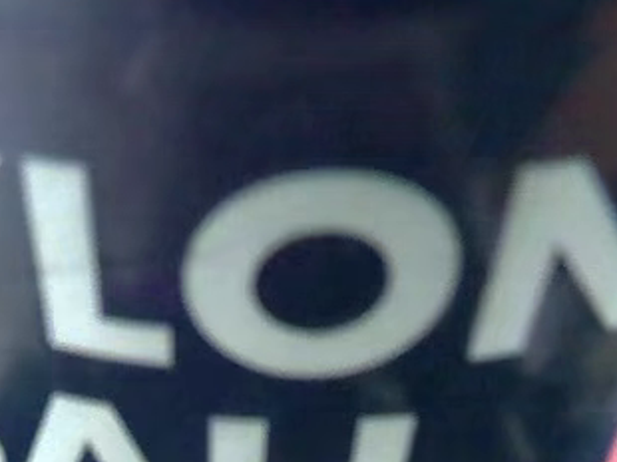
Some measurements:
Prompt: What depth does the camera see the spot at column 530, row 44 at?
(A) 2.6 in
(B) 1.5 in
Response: B

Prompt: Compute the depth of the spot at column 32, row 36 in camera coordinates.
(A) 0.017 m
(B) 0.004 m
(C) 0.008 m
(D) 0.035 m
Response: D

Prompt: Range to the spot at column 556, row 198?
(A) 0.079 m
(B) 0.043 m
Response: B

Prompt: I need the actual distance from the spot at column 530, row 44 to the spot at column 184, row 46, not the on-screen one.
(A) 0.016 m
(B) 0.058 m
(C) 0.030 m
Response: A

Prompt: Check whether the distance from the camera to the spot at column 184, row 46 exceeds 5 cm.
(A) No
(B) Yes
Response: A

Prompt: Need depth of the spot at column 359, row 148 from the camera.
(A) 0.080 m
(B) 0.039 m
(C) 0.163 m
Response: B

